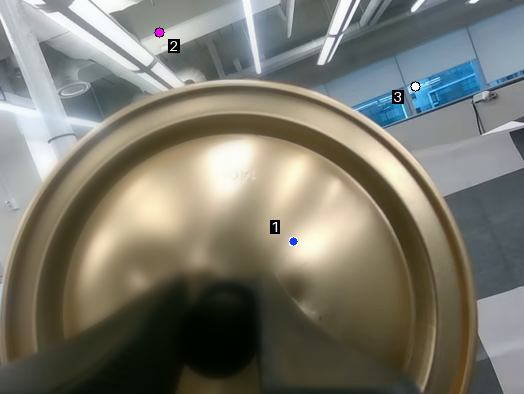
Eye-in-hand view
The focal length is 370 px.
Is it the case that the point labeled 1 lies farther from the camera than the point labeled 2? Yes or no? No
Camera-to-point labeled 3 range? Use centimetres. 513 cm
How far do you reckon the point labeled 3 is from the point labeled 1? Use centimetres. 565 cm
